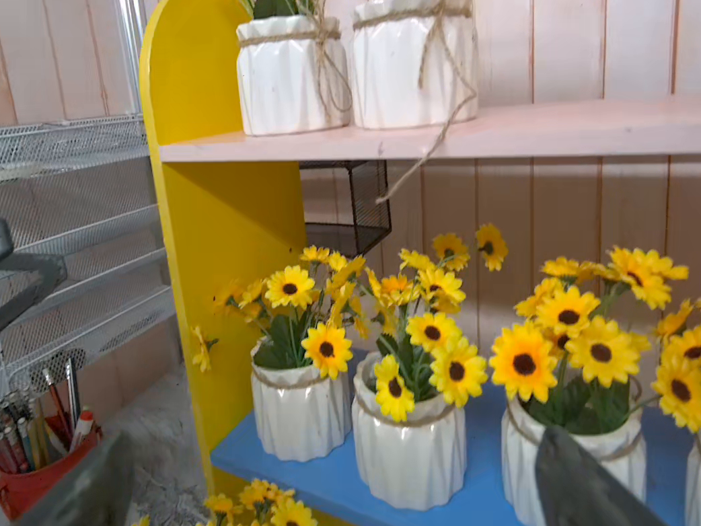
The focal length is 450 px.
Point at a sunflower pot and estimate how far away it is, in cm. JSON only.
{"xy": [411, 457], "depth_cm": 34.0}
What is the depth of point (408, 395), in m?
0.299
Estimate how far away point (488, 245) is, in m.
0.419
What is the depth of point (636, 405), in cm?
29.7
